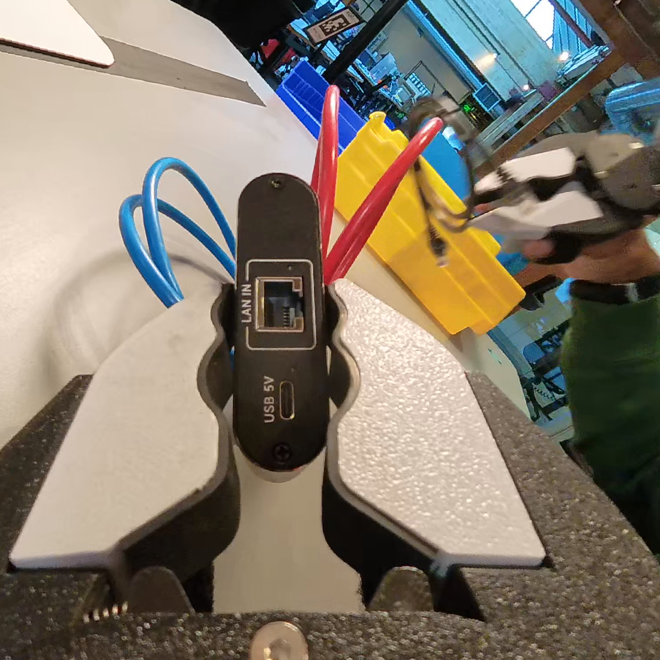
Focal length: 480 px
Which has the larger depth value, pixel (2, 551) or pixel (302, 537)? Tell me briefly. Probably pixel (302, 537).
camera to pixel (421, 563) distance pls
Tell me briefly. Its depth is about 6.5 centimeters.
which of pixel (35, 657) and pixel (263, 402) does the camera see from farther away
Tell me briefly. I think pixel (263, 402).
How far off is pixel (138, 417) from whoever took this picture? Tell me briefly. It's 8.0 centimeters away.
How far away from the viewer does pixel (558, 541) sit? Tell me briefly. Depth: 6.8 centimeters.
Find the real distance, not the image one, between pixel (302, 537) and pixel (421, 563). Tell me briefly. roughly 15.9 centimeters
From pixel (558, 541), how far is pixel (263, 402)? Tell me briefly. Approximately 6.3 centimeters.
